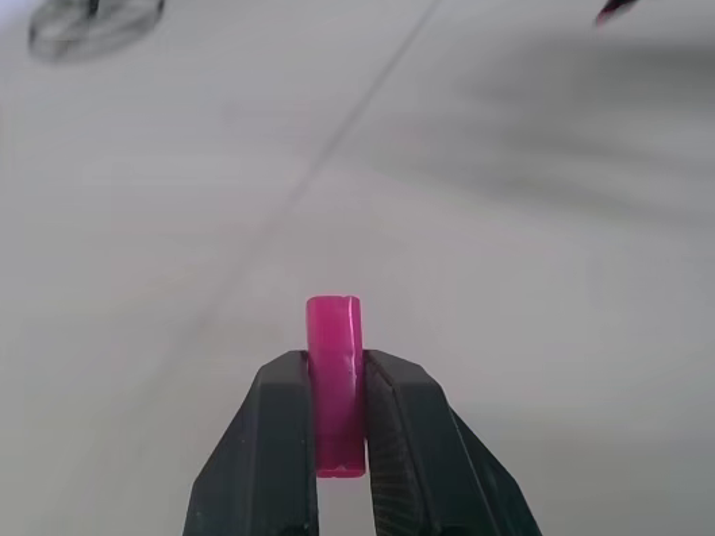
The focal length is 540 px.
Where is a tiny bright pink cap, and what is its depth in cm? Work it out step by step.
Position in the image: (335, 382)
Edges: (332, 295), (338, 476)
Apparent size = √((338 − 332)² + (476 − 295)²) = 181 px
Actual size ≈ 3.1 cm
Distance from the camera = focal length × actual size ÷ apparent size = 540 × 3.1 ÷ 181 = 9.2 cm
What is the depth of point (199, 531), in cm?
6.2
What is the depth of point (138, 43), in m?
0.44
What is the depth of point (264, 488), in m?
0.06
